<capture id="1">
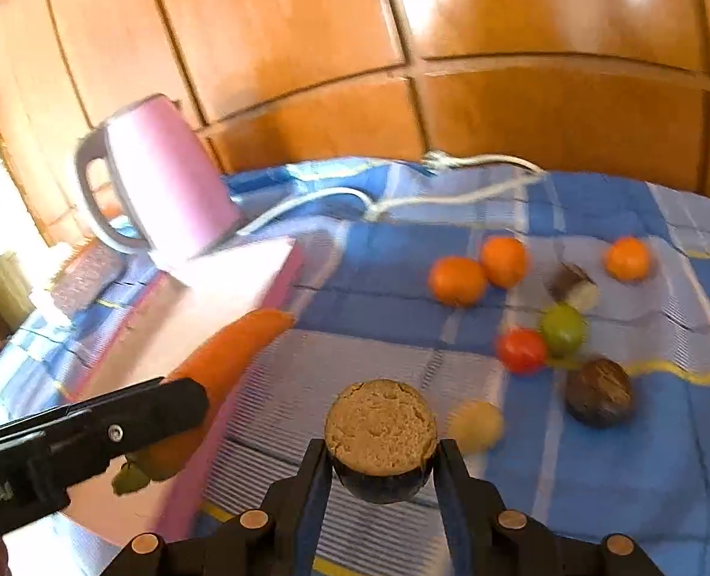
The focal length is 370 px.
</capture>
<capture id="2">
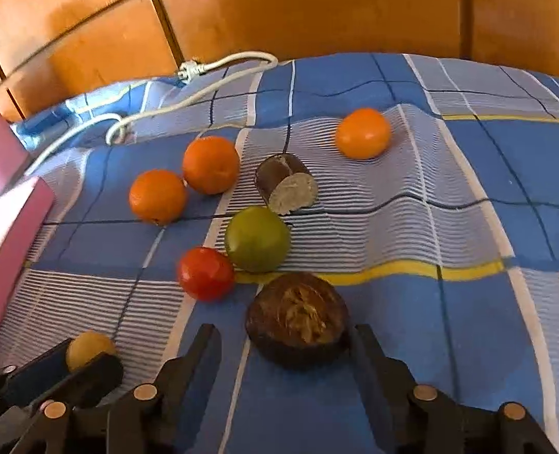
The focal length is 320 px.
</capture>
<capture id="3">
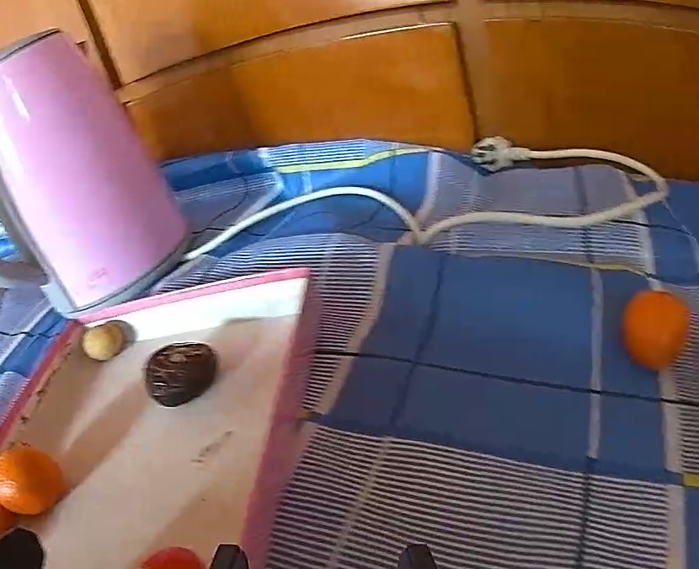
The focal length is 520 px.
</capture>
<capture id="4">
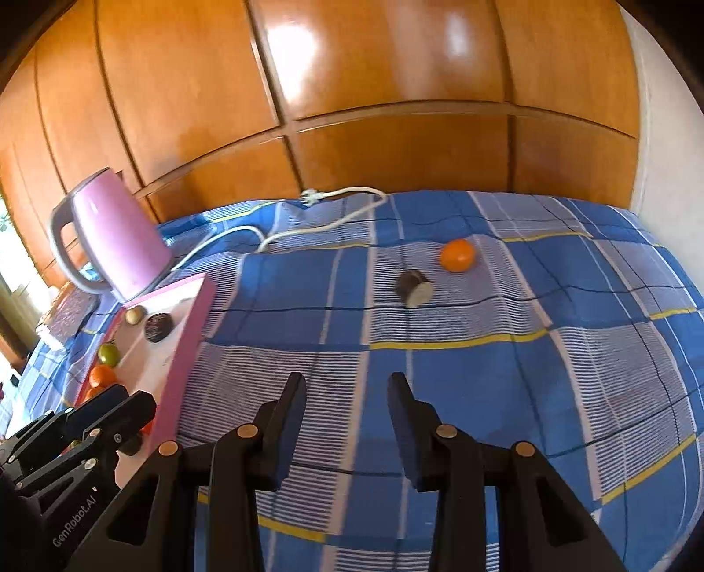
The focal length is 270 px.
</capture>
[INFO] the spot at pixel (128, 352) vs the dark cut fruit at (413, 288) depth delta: 0.04 m.
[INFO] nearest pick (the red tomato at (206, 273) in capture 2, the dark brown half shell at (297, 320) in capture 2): The dark brown half shell.
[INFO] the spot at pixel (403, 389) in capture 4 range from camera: 0.10 m.
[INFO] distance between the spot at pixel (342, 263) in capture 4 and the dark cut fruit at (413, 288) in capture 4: 0.11 m.
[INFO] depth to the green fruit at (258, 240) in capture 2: 0.15 m.
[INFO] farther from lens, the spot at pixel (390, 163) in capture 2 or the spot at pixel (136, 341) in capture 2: The spot at pixel (390, 163) in capture 2.
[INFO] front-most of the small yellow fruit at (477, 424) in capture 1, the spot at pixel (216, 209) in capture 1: The small yellow fruit at (477, 424) in capture 1.
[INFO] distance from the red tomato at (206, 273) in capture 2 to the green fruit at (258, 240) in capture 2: 0.03 m.
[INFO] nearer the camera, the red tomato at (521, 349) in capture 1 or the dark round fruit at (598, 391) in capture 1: The dark round fruit.
